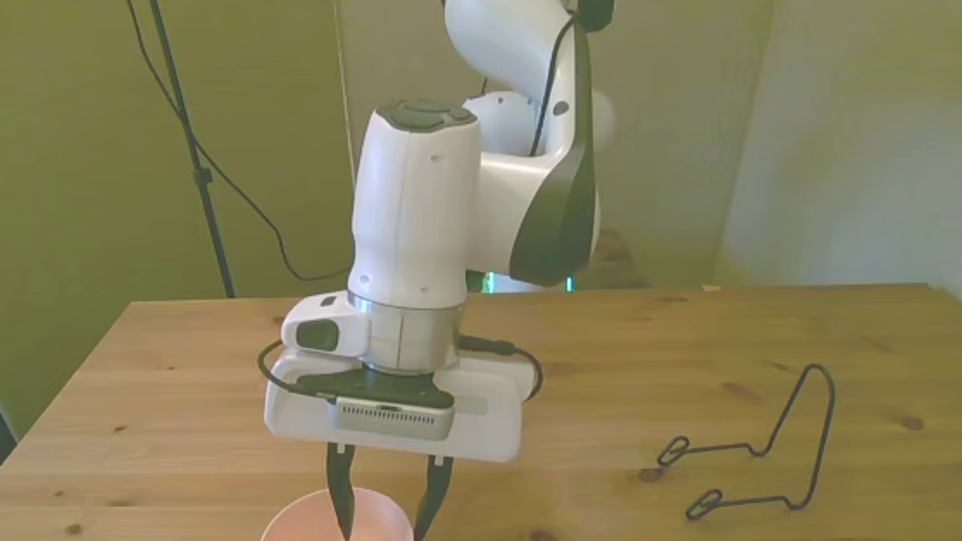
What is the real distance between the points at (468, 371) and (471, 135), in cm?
16.6
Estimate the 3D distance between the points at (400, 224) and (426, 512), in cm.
24.2
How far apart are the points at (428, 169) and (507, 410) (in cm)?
18.8
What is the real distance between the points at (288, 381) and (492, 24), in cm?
36.0
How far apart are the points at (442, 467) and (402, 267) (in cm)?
17.2
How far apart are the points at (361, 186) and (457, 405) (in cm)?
17.6
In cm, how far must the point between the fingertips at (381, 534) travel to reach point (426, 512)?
5.1
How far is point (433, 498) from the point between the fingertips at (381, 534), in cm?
6.4
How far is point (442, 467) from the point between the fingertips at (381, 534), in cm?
9.0
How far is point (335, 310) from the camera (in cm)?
48.8
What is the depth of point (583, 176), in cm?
51.2
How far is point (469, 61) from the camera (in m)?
0.653
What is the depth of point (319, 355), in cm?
49.6
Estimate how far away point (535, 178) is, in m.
0.510
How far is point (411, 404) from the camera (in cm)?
51.5
